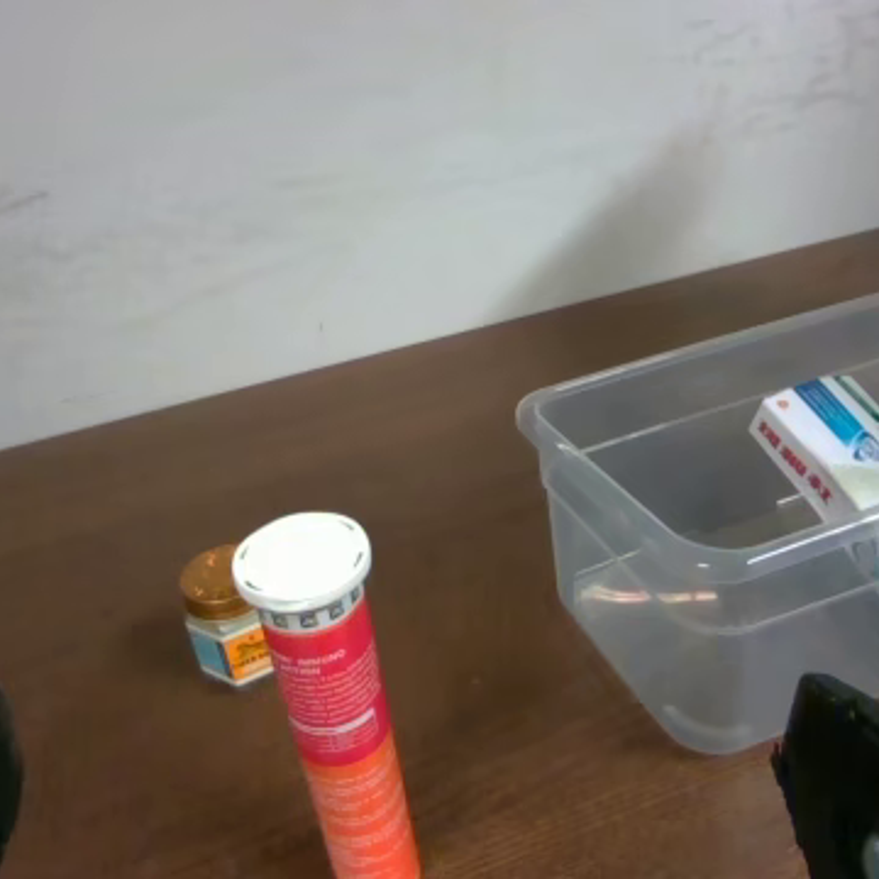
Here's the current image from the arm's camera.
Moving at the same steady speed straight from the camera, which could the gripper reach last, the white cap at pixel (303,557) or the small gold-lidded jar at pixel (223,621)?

the small gold-lidded jar

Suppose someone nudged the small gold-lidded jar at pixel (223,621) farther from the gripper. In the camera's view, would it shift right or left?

left

